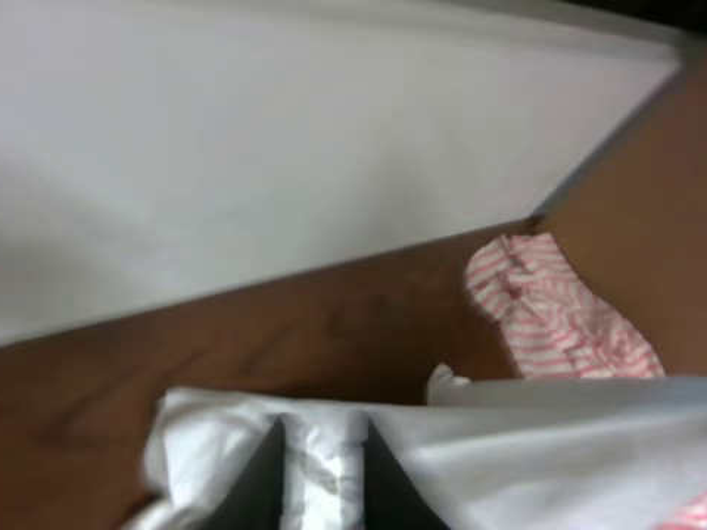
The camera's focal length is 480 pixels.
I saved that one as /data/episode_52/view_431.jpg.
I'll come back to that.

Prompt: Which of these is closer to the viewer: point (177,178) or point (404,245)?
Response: point (177,178)

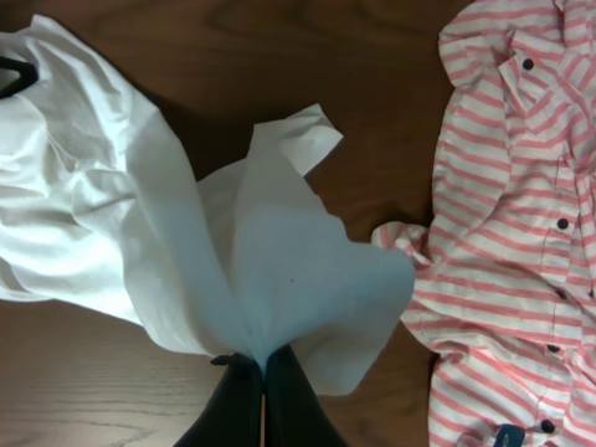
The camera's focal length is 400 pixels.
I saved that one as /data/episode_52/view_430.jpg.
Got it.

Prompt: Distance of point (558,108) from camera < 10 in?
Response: no

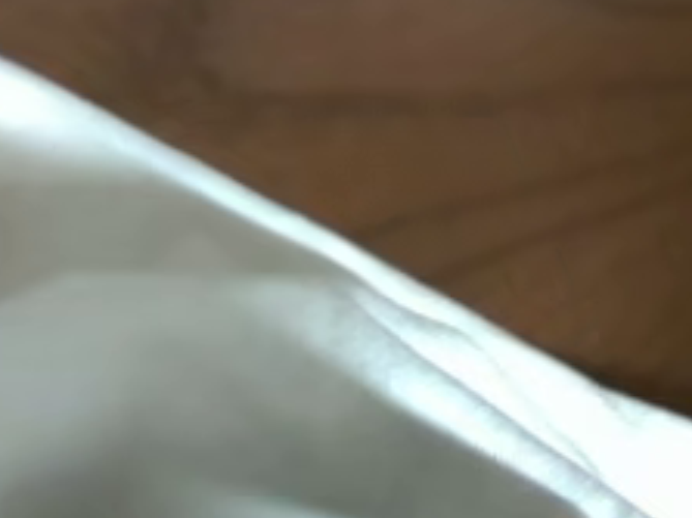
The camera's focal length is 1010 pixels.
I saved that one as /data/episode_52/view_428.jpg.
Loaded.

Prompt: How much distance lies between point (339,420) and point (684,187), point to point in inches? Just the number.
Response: 7.7

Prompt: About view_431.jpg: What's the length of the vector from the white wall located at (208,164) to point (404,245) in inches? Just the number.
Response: 17.0

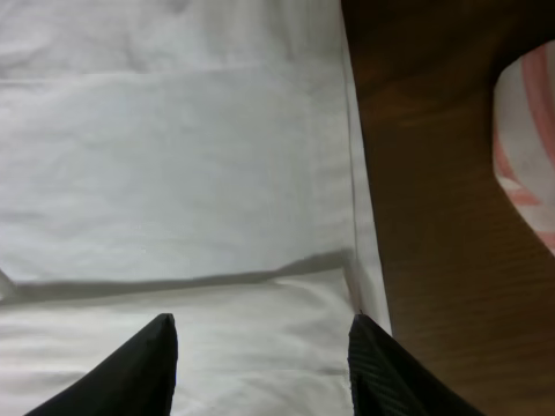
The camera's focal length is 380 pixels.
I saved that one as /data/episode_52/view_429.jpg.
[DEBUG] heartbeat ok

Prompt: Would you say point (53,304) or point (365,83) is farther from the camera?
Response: point (53,304)

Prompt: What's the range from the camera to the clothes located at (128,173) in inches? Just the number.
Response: 7.7

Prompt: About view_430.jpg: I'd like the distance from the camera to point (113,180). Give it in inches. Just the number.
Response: 14.7

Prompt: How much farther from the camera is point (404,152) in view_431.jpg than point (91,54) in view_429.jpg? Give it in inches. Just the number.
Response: 14.7

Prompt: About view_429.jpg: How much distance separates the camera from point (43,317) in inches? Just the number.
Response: 9.0

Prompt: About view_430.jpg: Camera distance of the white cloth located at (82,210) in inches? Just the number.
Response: 14.4

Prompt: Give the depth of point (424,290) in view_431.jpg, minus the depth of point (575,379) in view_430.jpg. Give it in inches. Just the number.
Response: 11.0

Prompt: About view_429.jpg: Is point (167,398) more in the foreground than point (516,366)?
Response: yes

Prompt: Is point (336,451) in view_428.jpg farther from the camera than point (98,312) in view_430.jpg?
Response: no

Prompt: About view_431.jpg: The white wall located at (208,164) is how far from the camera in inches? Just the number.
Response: 15.7

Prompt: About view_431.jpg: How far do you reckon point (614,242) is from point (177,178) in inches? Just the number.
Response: 30.4

